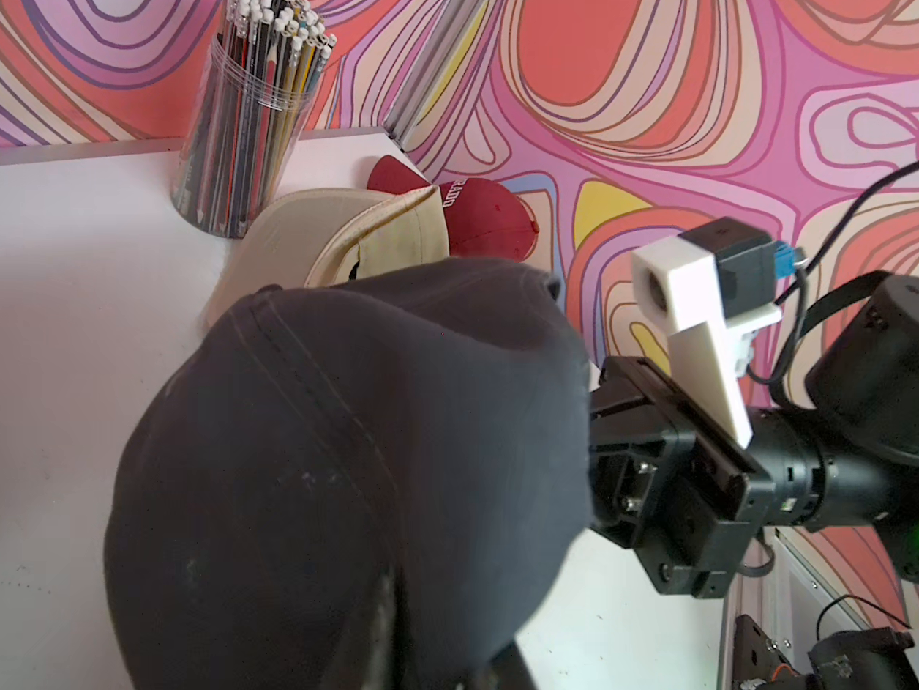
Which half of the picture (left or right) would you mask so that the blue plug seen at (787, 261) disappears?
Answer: right
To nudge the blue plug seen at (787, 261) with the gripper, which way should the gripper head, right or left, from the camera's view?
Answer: right
